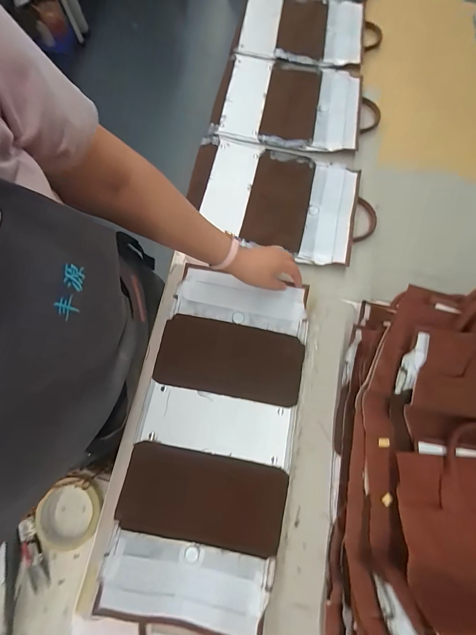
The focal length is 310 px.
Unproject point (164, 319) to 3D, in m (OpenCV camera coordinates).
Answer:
(-0.133, -0.001, 0.570)

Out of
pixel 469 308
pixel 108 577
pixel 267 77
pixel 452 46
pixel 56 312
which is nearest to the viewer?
pixel 56 312

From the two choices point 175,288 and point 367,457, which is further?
point 175,288

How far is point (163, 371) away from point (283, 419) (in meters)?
0.218

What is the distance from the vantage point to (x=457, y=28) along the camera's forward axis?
2.630ft

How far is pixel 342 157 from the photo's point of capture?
662 mm

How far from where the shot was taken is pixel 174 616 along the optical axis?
1.544 ft

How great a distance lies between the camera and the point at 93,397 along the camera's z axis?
0.292 metres

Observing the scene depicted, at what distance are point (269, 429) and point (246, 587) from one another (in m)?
0.210

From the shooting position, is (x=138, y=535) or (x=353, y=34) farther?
(x=353, y=34)

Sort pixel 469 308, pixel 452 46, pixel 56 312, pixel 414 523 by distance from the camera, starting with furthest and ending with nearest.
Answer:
pixel 452 46 → pixel 414 523 → pixel 469 308 → pixel 56 312

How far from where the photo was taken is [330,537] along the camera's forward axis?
0.508 m

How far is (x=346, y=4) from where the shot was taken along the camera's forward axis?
80.3 cm

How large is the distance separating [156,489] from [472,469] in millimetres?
452

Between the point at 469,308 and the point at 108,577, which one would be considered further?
the point at 108,577

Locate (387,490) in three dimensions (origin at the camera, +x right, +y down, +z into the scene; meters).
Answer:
(0.213, 0.242, 0.473)

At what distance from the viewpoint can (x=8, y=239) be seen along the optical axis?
0.571 feet

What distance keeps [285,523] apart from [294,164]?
668 mm

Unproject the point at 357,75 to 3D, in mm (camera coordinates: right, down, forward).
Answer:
(296, -604, 732)

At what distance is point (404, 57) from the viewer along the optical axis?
33.29 inches

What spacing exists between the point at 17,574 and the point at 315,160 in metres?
0.885

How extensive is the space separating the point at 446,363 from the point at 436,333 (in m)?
0.045

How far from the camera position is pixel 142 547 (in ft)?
1.594
